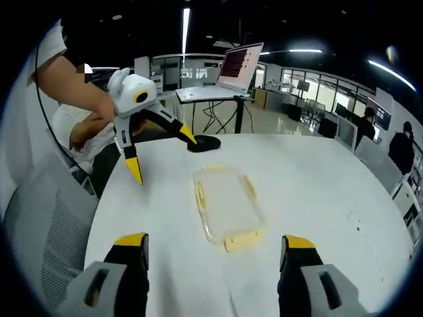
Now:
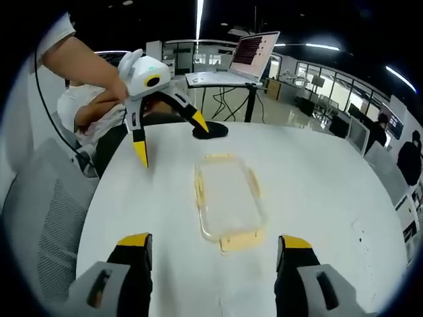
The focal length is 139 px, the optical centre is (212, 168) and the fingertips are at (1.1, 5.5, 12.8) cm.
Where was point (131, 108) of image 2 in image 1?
[120, 126]
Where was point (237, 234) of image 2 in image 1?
[239, 234]
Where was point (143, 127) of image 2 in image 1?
[133, 144]
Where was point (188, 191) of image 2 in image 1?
[188, 200]
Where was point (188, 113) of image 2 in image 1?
[174, 128]
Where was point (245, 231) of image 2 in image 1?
[246, 231]
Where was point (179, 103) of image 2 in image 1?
[165, 119]
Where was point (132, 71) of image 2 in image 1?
[122, 88]
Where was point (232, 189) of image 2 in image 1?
[231, 195]
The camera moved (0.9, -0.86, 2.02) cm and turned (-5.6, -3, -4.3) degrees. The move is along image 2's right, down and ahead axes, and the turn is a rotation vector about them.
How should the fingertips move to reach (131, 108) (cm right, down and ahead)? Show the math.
Match in image 1: (120, 126)
Lens distortion: too large to triangulate
Depth by eye: about 20.3 cm
Right of the camera: about -14.6 cm
Down from the camera: about -10.8 cm
Offset = (right, down, depth) - fingertips = (-14.6, -10.8, 20.3) - (1.1, 5.5, 12.8) = (-15.7, -16.3, 7.5) cm
Would closing now pinch that exact spot? no
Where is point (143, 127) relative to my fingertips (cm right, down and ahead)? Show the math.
Match in image 1: (133, 144)
Lens distortion: too large to triangulate
Depth by eye: about 21.9 cm
Right of the camera: about -12.3 cm
Down from the camera: about -7.3 cm
Offset = (right, down, depth) - fingertips = (-12.3, -7.3, 21.9) - (1.1, 5.5, 12.8) = (-13.4, -12.8, 9.1) cm
Would closing now pinch that exact spot? no
